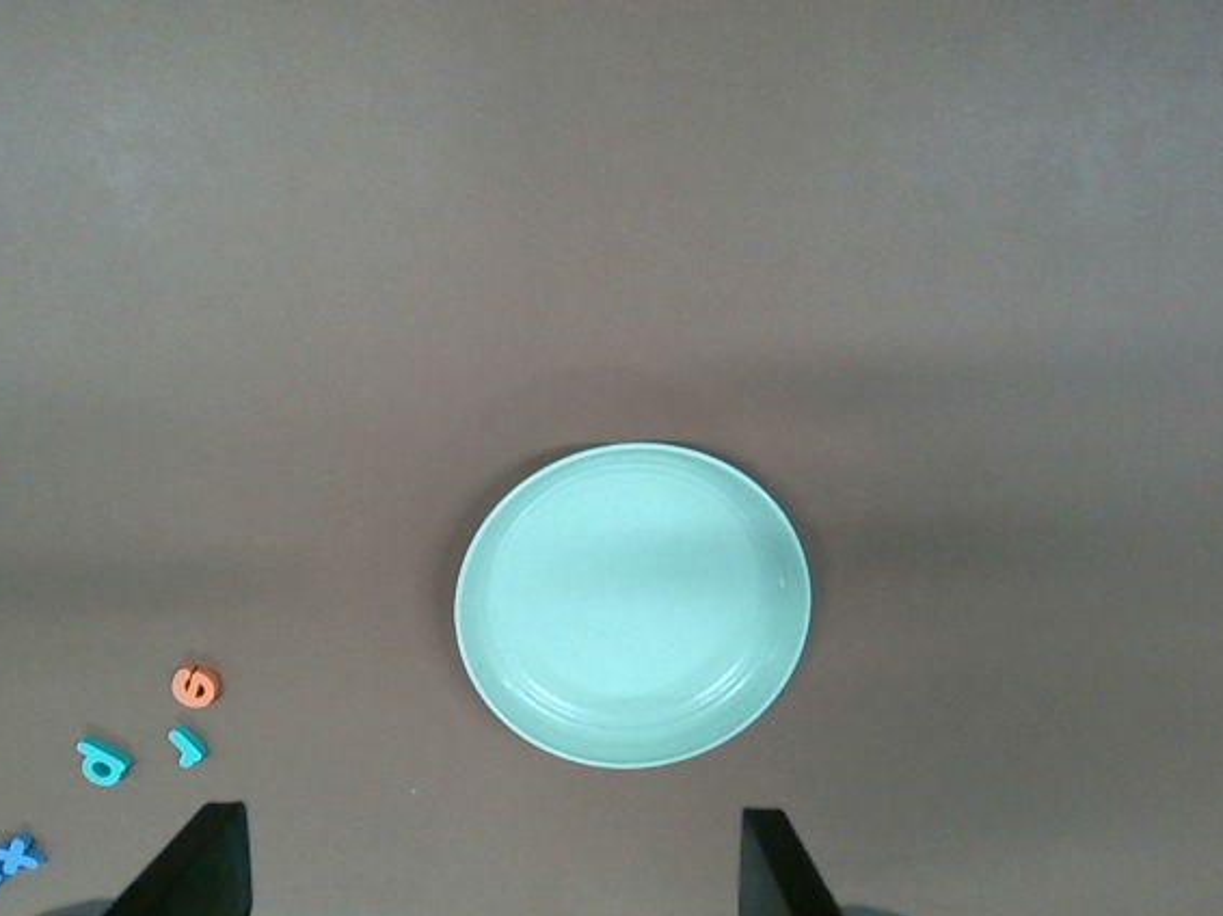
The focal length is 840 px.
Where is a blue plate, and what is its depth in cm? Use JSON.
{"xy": [636, 599], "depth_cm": 48.6}
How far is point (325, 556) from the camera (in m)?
0.481
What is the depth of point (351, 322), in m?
0.441
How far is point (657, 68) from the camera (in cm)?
40.5
